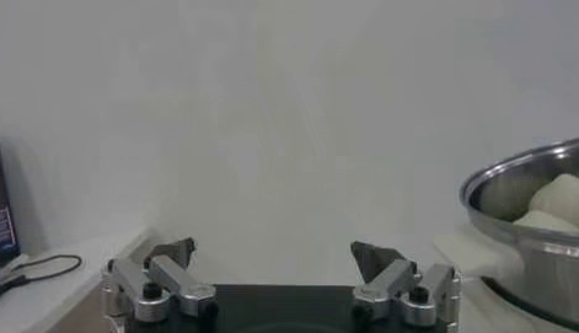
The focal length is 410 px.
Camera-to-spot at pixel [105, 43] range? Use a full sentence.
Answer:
The z-distance from the camera to the spot at pixel [105, 43] is 72.1 centimeters.
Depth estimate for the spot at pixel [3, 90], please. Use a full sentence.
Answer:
From the look of it, the spot at pixel [3, 90] is 74.6 centimeters from the camera.
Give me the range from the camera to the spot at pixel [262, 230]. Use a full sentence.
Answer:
The spot at pixel [262, 230] is at a depth of 74.9 centimeters.
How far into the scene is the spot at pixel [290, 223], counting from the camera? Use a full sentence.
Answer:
The image puts the spot at pixel [290, 223] at a depth of 74.3 centimeters.
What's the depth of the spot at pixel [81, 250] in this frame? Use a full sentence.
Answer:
From the viewpoint of this photo, the spot at pixel [81, 250] is 70.4 centimeters away.
